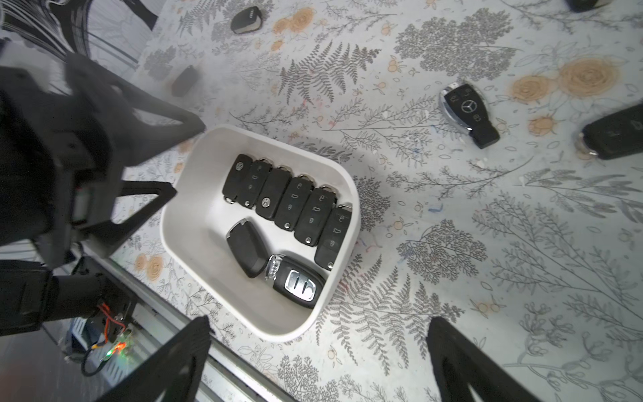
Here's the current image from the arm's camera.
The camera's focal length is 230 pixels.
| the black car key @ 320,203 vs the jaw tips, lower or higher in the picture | higher |
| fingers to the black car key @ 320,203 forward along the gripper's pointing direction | 169 mm |
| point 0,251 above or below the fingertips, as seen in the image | above |
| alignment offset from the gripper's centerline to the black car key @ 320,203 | right 1 mm; down 30 mm |
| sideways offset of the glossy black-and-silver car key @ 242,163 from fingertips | left 111 mm |
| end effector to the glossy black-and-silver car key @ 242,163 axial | 248 mm |
